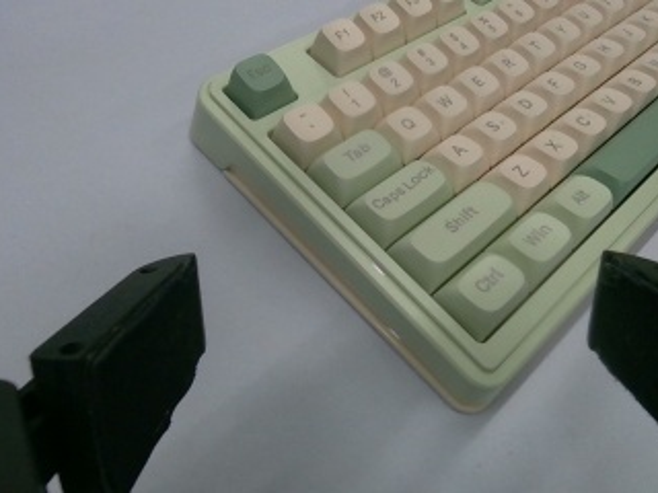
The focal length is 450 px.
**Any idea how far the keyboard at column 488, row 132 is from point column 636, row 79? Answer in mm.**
About 76 mm, straight-line.

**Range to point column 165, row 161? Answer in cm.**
Looks like 18.3 cm.

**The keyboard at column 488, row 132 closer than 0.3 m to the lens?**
Yes.

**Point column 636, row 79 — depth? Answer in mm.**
Looks like 170 mm.

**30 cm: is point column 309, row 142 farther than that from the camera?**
No.

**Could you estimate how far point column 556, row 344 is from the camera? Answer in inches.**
I'd say 5.5 in.

